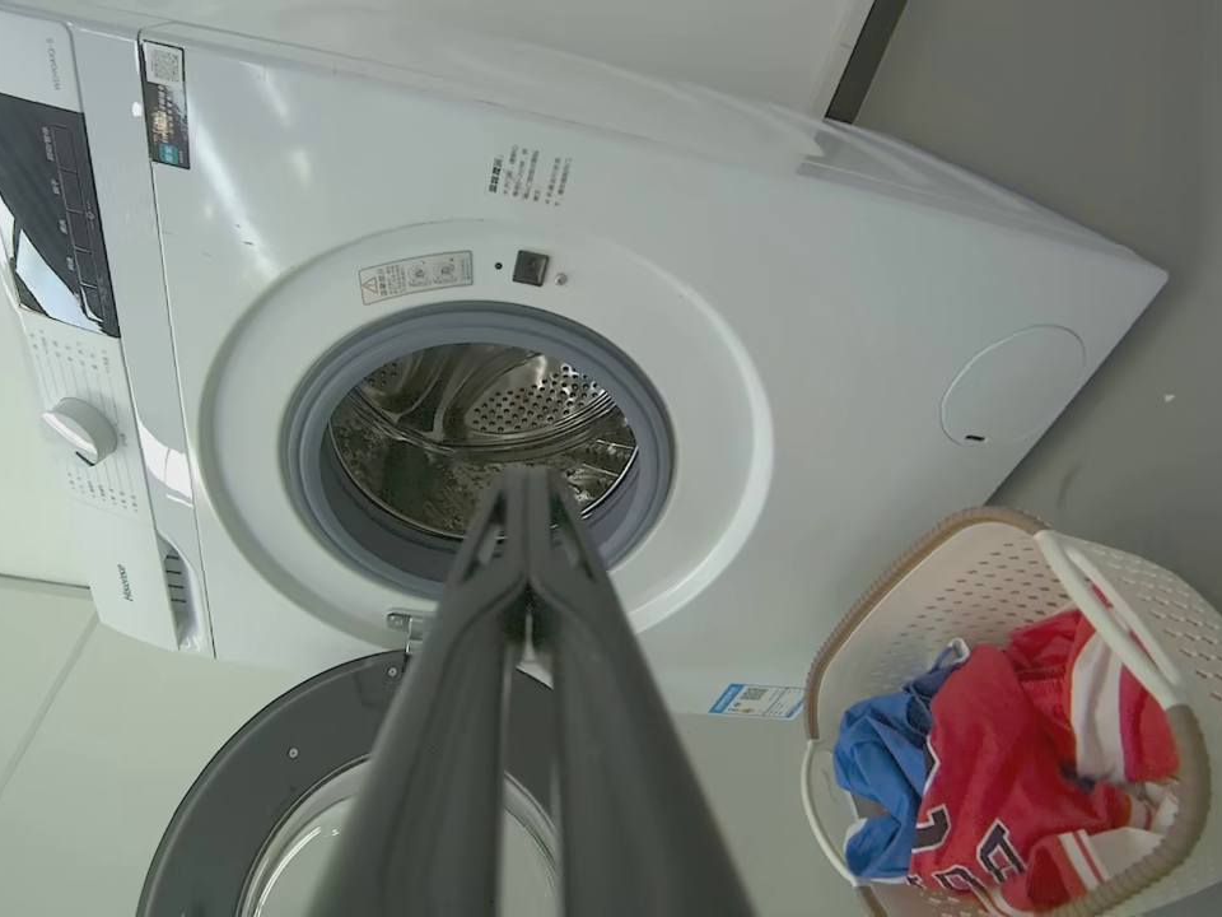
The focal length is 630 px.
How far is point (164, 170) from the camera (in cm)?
37.9
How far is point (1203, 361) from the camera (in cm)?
43.4
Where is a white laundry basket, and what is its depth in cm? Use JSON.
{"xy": [990, 575], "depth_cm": 49.0}
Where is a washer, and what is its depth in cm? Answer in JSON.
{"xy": [407, 252], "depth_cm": 42.9}
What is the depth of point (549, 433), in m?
0.974
